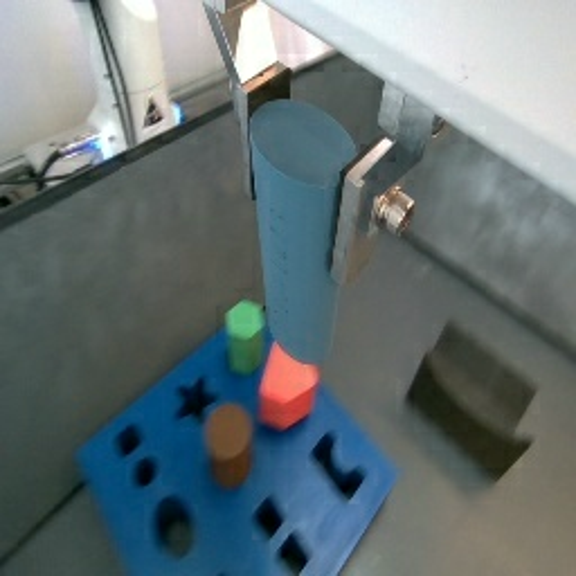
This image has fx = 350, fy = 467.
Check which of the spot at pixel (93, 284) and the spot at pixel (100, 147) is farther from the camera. The spot at pixel (100, 147) is more distant.
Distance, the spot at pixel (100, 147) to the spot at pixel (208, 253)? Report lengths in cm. That's roughly 29.9 cm.
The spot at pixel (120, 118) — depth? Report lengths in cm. I'd estimate 56.1 cm.
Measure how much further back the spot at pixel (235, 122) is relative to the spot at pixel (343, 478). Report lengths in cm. The gap is 14.1 cm.
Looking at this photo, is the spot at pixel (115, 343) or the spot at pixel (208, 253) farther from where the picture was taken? It's the spot at pixel (208, 253).
